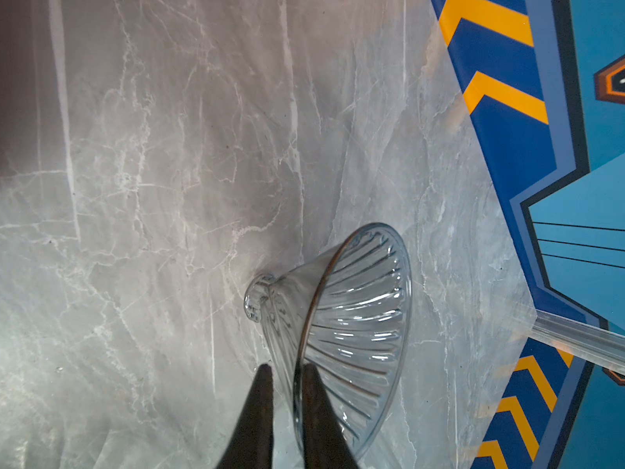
**Question:** Work out how far the spot at <415, 426> is from the camera's viewpoint. Give it in centimetres.
**Answer:** 34.0

**Question:** From where this photo was taken, how far away is the spot at <11, 376>, in centimetres?
**Answer:** 11.9

**Question:** If I'm looking through this camera, how far away is the spot at <401, 79>, in centimetres?
**Answer:** 24.1

**Question:** From where the camera stands, is the spot at <317, 183> or the spot at <549, 206> closer?
**Answer:** spot at <317, 183>

**Question:** I'm trying to tell which is farther from the camera, the spot at <47, 363> or the spot at <306, 380>.
**Answer:** spot at <47, 363>

